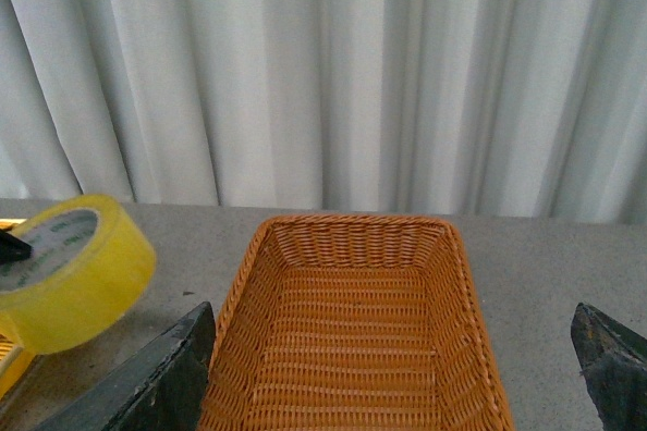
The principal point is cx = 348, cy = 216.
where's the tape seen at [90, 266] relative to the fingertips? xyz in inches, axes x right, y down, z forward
(-7.8, 0.6, 8.6)
